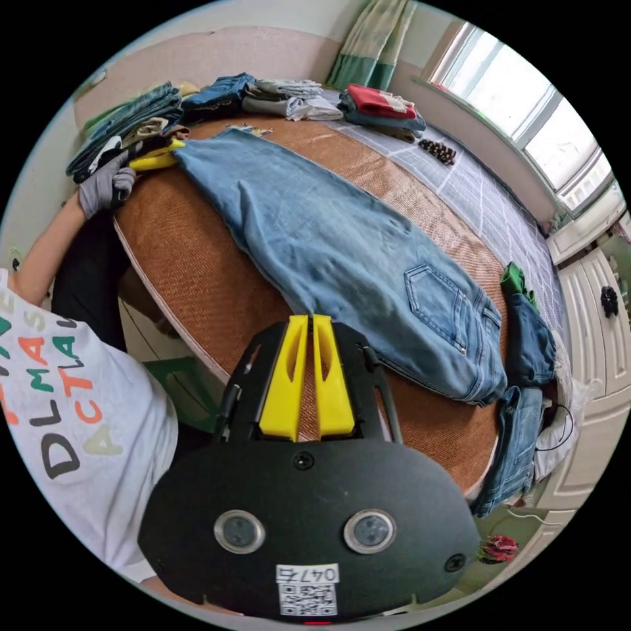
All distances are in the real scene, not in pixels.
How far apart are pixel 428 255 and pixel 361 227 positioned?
0.159 metres

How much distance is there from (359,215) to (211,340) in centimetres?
32.8

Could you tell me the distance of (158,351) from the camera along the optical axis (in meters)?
0.656

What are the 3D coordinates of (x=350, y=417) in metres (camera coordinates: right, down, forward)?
(0.012, 0.036, 0.064)

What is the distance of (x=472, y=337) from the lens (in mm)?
273

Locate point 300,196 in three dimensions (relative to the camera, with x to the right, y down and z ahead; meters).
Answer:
(-0.031, -0.223, 0.289)

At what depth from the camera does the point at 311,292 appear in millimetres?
241

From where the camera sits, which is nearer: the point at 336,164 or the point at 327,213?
the point at 327,213

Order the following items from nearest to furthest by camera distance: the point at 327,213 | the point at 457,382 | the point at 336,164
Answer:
the point at 457,382 < the point at 327,213 < the point at 336,164

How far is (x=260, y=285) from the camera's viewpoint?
260 mm

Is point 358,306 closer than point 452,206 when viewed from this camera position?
Yes

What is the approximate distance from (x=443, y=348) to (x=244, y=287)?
0.997 ft

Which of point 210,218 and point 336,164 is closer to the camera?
point 210,218

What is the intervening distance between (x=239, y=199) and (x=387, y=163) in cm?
50.1

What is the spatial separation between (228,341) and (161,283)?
0.157 metres

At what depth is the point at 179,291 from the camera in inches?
9.34

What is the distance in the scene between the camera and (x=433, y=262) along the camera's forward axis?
331 mm

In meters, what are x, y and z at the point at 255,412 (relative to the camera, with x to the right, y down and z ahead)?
(-0.023, 0.035, 0.063)

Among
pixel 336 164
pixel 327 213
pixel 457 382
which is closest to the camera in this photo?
pixel 457 382

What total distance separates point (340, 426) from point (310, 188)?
0.378 m

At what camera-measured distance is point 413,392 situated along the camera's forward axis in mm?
254

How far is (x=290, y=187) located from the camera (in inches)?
11.53

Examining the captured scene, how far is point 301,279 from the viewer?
0.806ft
